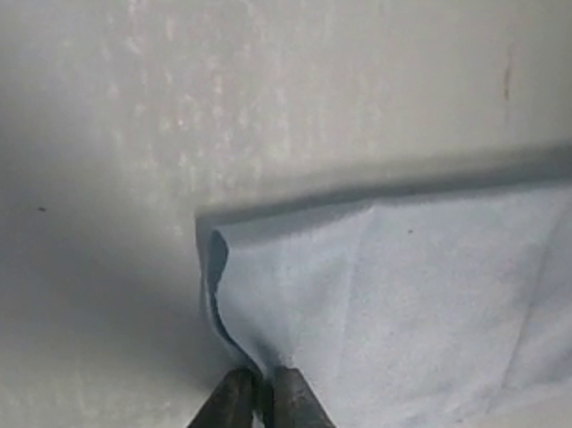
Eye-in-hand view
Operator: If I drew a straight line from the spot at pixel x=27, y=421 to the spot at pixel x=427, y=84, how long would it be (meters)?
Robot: 0.097 metres
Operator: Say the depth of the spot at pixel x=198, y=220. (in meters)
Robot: 0.129 metres
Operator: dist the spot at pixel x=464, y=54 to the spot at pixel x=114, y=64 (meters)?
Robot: 0.067 metres
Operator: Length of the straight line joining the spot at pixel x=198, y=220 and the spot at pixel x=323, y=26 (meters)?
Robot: 0.039 metres
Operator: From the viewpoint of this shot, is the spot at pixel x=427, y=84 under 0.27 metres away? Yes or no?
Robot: yes
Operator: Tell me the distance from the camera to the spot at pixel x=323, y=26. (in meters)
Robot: 0.125 metres
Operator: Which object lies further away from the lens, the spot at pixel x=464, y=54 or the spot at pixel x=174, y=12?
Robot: the spot at pixel x=464, y=54
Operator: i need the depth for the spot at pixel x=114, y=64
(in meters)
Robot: 0.111 metres
